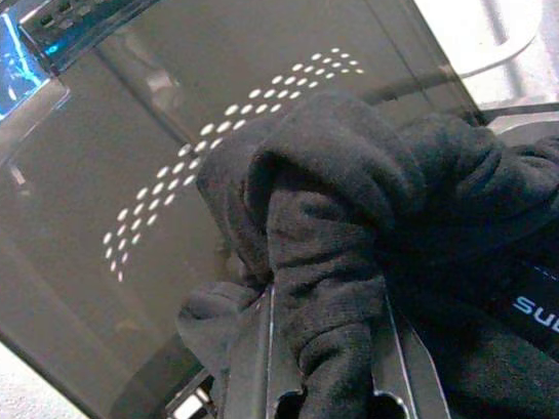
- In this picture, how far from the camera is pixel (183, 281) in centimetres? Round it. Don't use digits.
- thirty-two centimetres
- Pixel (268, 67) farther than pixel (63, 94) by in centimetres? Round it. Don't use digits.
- five centimetres
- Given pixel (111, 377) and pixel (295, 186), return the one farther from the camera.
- pixel (111, 377)
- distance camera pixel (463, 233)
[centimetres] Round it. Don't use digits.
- nine centimetres
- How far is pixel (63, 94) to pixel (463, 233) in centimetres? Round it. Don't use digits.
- twenty-seven centimetres
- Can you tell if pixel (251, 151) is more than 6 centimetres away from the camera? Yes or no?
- yes
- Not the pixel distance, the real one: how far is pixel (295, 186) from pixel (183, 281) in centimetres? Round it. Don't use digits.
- twenty-seven centimetres
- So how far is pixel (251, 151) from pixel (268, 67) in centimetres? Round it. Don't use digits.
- twenty-six centimetres
